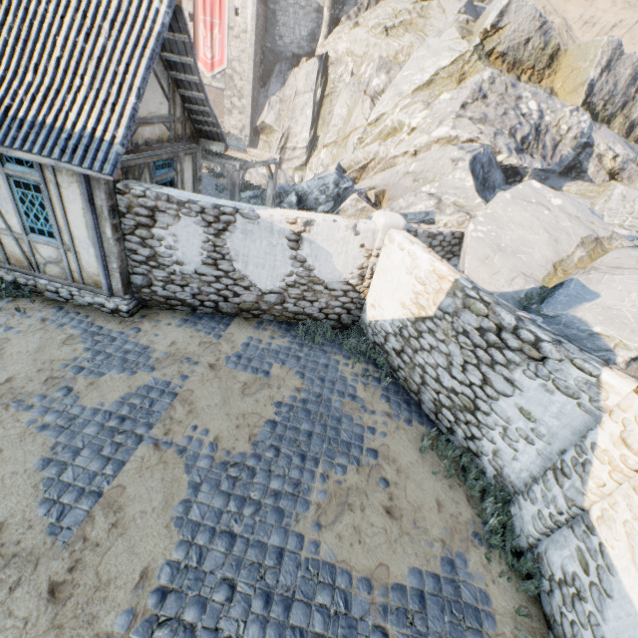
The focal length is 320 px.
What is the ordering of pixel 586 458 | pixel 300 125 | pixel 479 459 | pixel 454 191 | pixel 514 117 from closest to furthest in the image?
pixel 586 458 < pixel 479 459 < pixel 454 191 < pixel 514 117 < pixel 300 125

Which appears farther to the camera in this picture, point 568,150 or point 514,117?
point 568,150

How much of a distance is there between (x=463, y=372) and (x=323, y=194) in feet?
42.3

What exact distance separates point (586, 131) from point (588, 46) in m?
7.15

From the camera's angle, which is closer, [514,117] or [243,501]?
[243,501]

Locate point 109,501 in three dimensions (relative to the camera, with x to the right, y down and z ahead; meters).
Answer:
(-3.01, 2.62, 4.57)

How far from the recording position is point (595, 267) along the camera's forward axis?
688cm

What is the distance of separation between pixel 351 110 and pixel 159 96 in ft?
77.9

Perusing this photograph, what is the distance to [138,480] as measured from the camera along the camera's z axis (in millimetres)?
4863

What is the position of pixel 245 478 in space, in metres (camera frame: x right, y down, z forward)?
(-1.19, 2.60, 5.19)

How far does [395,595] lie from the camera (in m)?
4.30

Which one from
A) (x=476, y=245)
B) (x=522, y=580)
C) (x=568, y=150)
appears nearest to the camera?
(x=522, y=580)

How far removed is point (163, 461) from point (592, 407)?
251 inches

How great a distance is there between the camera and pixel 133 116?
5805 millimetres

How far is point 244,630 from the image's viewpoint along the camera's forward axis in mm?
3758

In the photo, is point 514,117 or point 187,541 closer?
point 187,541

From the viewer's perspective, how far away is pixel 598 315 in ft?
17.3

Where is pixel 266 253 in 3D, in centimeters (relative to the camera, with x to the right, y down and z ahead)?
(-126, -158, 770)

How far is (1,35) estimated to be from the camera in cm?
604

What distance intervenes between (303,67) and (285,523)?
39.9m

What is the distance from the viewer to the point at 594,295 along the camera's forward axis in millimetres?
5824

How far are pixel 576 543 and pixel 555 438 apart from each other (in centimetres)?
132

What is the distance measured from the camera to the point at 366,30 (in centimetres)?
2841
